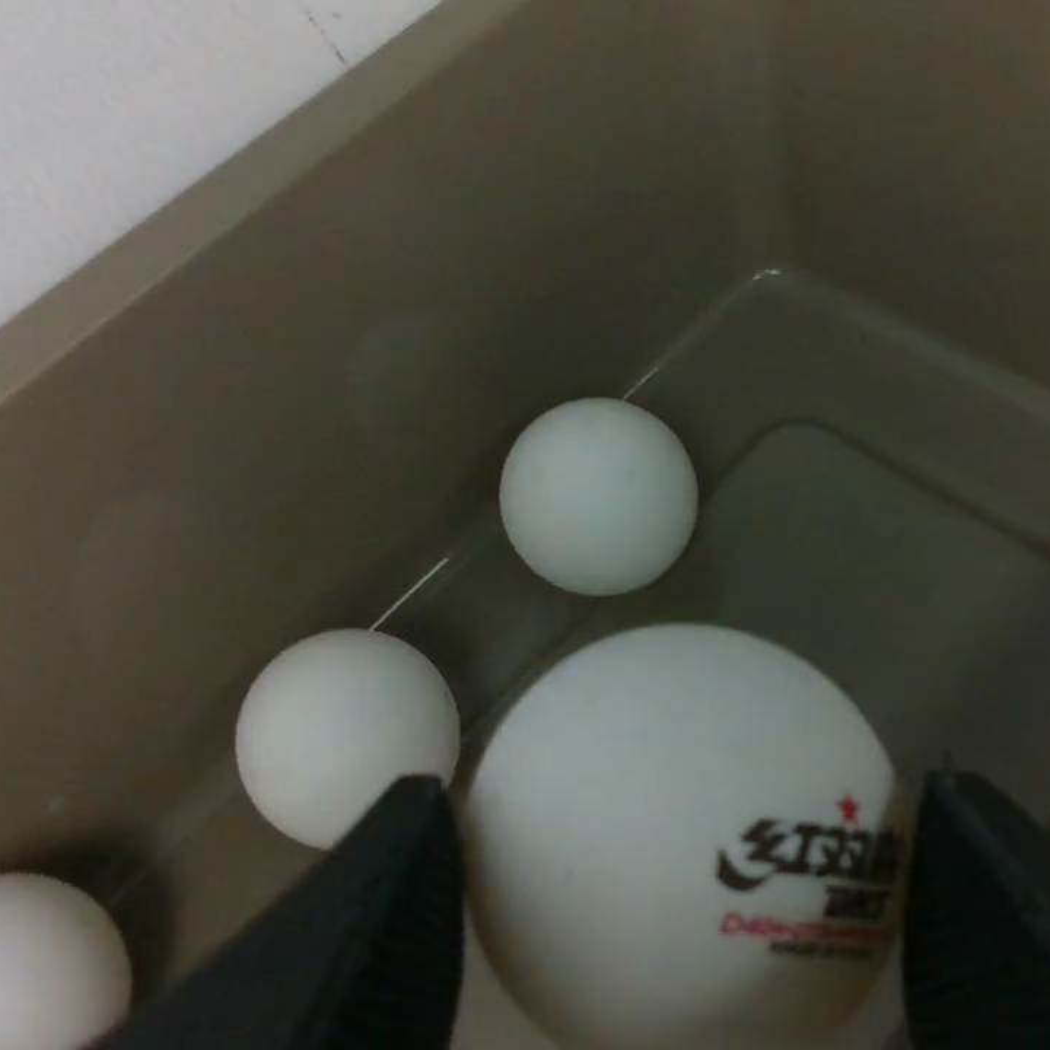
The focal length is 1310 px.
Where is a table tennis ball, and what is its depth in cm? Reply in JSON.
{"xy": [678, 839], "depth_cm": 10.3}
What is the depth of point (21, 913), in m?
0.231
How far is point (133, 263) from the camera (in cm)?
23.2
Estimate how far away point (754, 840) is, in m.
0.104
